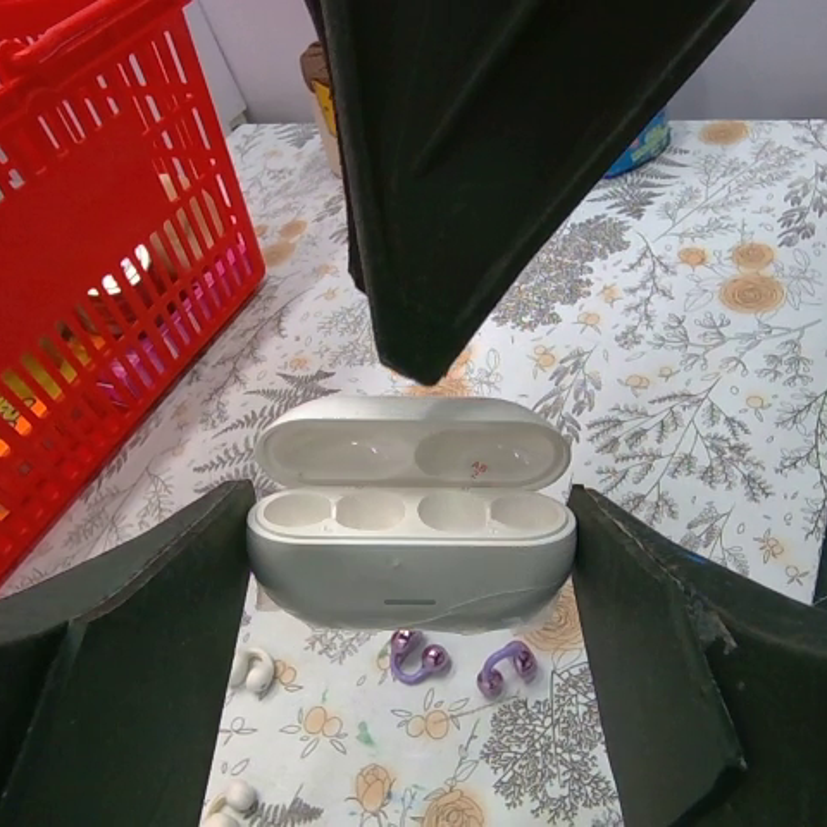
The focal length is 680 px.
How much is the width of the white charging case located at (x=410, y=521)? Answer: 0.063 m
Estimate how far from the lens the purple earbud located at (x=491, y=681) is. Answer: 0.311 m
